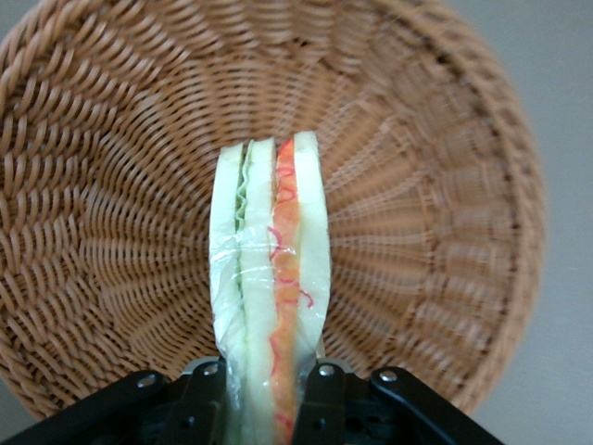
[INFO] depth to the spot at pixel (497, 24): 209 mm
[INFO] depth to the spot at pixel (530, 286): 182 mm
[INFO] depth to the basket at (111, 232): 215 mm
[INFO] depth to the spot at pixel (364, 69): 194 mm
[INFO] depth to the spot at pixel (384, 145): 211 mm
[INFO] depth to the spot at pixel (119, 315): 225 mm
